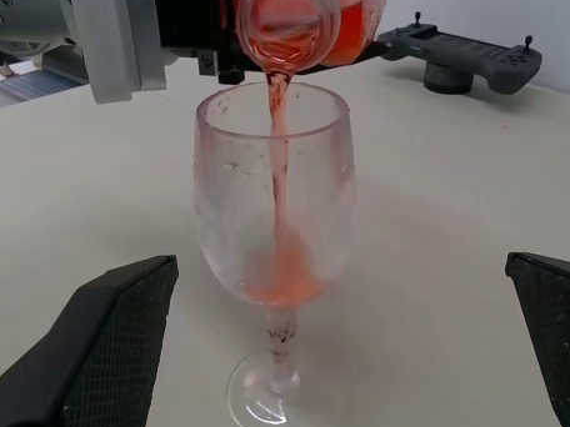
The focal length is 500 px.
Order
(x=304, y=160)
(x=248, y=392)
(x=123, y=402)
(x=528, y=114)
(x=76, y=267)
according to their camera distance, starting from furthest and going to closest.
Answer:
(x=528, y=114), (x=76, y=267), (x=248, y=392), (x=304, y=160), (x=123, y=402)

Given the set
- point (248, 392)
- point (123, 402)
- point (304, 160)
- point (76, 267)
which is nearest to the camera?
point (123, 402)

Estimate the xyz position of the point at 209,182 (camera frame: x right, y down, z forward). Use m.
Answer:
(-0.027, -0.011, 0.180)

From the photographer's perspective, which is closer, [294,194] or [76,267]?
[294,194]

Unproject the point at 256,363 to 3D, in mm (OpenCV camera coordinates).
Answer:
(-17, 92, 297)

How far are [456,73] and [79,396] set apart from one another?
642 millimetres

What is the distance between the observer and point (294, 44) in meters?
0.187

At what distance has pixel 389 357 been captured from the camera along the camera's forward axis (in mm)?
298

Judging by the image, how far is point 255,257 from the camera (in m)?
0.190

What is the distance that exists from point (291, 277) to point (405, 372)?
135mm

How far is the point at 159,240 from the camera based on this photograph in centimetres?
39.8

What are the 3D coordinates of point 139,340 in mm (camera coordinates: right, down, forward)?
(-24, 21, 80)

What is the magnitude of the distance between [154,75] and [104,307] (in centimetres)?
14.9

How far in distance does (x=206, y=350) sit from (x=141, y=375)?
236 mm

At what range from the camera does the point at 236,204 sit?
179mm

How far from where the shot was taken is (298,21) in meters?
0.183

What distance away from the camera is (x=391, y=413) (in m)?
0.267

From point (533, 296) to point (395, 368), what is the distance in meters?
0.214

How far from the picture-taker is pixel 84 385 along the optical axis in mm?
62

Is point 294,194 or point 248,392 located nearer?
point 294,194

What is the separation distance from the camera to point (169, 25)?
0.202 metres

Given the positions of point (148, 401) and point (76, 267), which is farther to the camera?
point (76, 267)

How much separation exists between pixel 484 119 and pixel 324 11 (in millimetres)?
450
